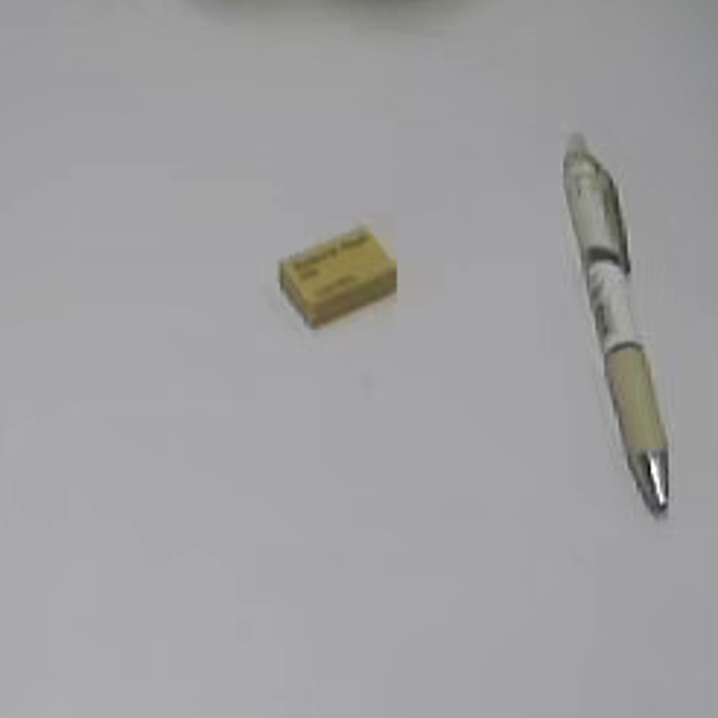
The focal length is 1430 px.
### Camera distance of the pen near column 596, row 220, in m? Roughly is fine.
0.46 meters.

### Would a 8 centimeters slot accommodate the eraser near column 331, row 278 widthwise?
Yes.

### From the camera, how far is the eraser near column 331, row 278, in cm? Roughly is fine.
44 centimeters.

